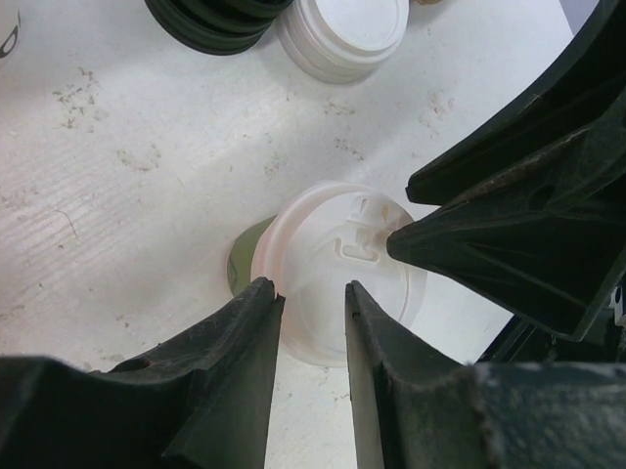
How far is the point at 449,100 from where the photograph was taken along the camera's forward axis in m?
0.395

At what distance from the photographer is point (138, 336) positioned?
0.261 metres

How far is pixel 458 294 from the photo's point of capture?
38.7 centimetres

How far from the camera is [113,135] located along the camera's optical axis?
0.261 m

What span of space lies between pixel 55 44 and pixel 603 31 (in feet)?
0.896

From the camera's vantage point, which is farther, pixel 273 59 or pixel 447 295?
pixel 447 295

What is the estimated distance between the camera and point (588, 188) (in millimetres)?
103

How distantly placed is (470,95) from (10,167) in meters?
0.378

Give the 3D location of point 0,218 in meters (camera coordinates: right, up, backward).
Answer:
(-0.170, 0.009, -0.233)

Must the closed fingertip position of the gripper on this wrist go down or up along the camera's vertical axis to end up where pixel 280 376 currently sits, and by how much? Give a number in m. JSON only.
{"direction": "down", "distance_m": 0.083}

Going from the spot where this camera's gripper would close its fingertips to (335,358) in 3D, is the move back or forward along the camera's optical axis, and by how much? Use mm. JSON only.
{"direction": "forward", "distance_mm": 38}

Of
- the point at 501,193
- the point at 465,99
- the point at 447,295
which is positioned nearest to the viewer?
the point at 501,193

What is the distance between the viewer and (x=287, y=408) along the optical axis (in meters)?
0.303

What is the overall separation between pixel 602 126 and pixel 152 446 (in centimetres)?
11.8

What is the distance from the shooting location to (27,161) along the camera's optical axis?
0.788ft

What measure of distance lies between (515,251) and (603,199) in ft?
0.140

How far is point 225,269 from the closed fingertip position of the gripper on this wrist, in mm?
150

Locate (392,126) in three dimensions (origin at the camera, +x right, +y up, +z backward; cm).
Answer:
(6.9, 9.3, -36.2)

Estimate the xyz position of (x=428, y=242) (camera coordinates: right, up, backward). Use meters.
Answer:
(0.046, -0.003, -0.168)

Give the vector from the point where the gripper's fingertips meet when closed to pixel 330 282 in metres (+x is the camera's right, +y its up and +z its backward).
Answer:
(0.009, -0.002, -0.033)

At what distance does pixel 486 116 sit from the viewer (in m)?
0.418

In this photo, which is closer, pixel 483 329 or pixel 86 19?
pixel 86 19

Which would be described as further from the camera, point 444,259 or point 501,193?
point 444,259

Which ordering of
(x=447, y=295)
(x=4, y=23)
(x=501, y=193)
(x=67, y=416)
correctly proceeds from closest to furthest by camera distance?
(x=67, y=416), (x=501, y=193), (x=4, y=23), (x=447, y=295)

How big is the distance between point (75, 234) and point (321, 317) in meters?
0.161

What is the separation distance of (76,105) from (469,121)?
331mm

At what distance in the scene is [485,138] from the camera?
0.536 feet
